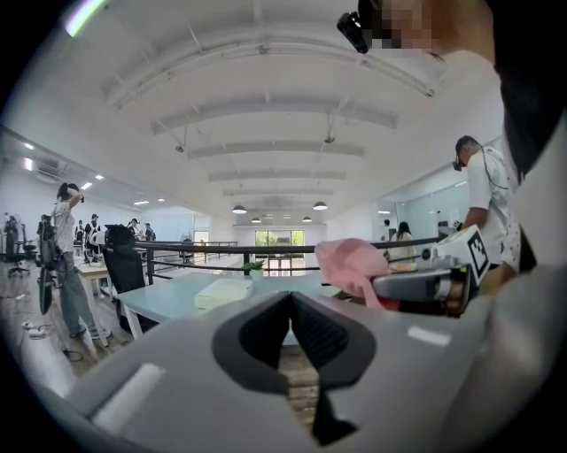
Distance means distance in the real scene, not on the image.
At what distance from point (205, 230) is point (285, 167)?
4.679 metres

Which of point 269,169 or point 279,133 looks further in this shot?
point 269,169

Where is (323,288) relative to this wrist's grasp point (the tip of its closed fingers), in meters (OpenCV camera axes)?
(0.255, 0.395, 0.763)

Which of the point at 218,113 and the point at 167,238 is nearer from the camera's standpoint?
the point at 218,113

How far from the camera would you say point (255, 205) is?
22.174ft

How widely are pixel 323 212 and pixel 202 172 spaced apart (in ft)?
19.282

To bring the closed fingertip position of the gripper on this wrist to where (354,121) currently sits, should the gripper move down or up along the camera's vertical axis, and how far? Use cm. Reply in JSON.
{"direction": "up", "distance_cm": 254.7}

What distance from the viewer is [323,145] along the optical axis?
10.870 feet

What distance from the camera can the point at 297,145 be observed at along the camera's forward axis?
3631 millimetres

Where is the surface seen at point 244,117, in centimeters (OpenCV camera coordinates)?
(-98.2, -251.4, 251.4)

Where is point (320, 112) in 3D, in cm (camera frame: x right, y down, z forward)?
(70.2, -236.2, 225.6)

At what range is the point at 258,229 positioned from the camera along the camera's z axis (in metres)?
6.784

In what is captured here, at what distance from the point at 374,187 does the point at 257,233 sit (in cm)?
551.5

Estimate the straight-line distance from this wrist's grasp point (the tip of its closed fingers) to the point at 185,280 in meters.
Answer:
1.189

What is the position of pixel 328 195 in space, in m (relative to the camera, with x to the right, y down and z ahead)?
(2.048, -1.504, 6.324)

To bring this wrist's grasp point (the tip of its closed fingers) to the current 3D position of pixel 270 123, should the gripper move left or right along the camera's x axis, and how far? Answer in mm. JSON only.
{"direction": "left", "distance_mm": 396}

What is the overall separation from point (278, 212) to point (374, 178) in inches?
179.95

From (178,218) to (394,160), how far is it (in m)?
8.793

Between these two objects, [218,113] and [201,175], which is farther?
[201,175]

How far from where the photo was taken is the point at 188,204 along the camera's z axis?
4182 millimetres

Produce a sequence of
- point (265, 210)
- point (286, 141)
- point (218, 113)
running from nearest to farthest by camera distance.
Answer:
point (218, 113) → point (286, 141) → point (265, 210)

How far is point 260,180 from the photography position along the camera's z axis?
555.9cm

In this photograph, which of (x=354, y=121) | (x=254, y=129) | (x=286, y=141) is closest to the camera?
(x=354, y=121)

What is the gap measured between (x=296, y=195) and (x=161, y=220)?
22.448 feet

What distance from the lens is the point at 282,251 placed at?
1336 millimetres

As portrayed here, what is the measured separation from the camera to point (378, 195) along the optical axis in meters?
3.488

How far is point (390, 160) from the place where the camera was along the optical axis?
293.4 centimetres
